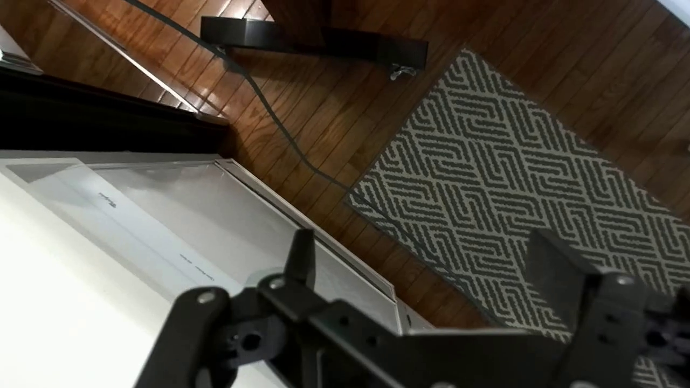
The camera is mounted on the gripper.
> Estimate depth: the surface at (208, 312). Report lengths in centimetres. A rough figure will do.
10
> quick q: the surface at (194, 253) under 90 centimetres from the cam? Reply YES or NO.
YES
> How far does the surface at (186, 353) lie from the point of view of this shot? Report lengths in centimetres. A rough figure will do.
9
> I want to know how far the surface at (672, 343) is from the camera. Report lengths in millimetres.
112
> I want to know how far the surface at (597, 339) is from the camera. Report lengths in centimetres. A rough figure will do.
8
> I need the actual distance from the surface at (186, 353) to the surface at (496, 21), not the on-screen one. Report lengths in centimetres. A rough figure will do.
135
